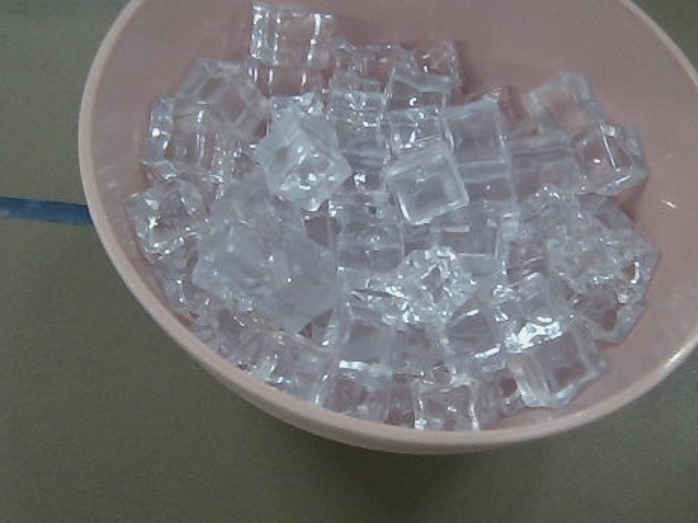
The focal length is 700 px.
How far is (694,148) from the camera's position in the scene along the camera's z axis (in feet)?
0.79

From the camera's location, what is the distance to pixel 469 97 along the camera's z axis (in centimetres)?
29.0

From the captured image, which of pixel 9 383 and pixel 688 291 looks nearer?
pixel 688 291

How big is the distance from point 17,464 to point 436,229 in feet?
0.55

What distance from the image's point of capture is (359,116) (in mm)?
259

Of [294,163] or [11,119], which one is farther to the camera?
[11,119]

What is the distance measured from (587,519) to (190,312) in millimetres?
167

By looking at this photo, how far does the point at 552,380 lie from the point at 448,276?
47 millimetres

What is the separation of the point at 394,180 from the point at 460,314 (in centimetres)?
5.3

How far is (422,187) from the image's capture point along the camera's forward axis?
24.3 centimetres

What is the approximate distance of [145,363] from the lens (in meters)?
0.27

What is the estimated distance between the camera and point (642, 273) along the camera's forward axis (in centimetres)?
23.9

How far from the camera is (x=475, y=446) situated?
173 millimetres

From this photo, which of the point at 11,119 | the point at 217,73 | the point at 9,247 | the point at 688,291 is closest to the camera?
the point at 688,291

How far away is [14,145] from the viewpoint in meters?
0.32

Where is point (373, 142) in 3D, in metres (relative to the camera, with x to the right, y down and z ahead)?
(0.009, -0.043, 0.255)

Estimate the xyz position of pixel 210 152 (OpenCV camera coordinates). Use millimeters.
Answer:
(-47, -37, 245)

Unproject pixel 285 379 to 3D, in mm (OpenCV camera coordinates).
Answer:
(-18, 33, 197)

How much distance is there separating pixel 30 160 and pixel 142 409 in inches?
4.91

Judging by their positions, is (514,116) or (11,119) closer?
(514,116)

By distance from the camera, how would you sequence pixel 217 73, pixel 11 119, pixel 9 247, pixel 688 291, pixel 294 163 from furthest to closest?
pixel 11 119
pixel 9 247
pixel 217 73
pixel 294 163
pixel 688 291

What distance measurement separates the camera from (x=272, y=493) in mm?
252

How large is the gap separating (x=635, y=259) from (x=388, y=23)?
138mm
